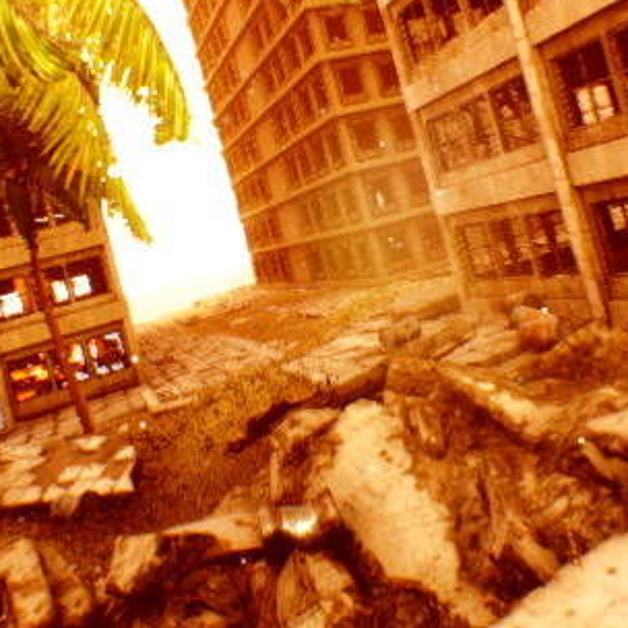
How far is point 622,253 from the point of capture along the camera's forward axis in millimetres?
19349

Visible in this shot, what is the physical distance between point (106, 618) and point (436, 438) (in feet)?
13.0

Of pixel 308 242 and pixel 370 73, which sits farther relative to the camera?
pixel 308 242

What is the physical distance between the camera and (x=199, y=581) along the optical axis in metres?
7.42

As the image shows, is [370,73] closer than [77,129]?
No

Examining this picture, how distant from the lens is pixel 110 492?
1308 centimetres

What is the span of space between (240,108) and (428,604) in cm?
4744

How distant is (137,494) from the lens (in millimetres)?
13617

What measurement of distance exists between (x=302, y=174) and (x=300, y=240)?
16.3 ft

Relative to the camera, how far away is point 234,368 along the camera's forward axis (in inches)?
931

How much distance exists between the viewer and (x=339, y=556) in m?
7.26

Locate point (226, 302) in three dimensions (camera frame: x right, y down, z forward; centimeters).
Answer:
(-716, -121, 5312)

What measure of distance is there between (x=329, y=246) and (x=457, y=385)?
33272 mm

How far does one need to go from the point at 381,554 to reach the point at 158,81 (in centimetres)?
510

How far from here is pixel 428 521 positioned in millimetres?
7159

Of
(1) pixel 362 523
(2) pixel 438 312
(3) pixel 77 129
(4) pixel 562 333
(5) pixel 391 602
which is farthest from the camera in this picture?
(2) pixel 438 312

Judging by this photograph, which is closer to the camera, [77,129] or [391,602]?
[77,129]

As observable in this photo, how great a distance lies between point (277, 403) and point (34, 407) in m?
15.8

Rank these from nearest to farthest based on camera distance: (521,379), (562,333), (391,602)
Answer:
(391,602) → (521,379) → (562,333)

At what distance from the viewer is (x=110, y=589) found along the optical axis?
6.98 metres

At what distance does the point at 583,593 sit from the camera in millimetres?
5343

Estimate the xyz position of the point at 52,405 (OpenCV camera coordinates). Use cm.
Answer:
(-984, 329, 2493)

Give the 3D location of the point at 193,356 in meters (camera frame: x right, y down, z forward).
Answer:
(-5.42, 1.69, 29.56)
